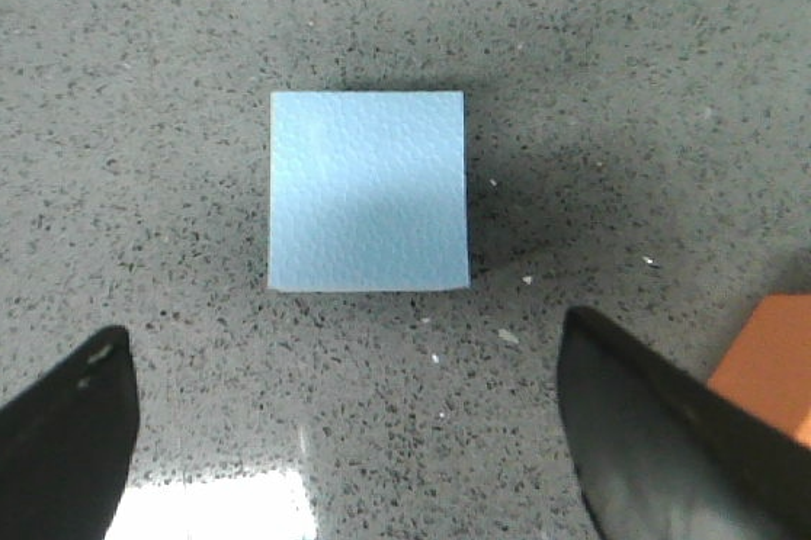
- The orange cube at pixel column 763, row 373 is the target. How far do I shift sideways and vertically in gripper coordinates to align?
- right by 13.2 cm, then down by 7.1 cm
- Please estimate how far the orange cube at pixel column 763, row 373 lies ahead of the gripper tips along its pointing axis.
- ~9.9 cm
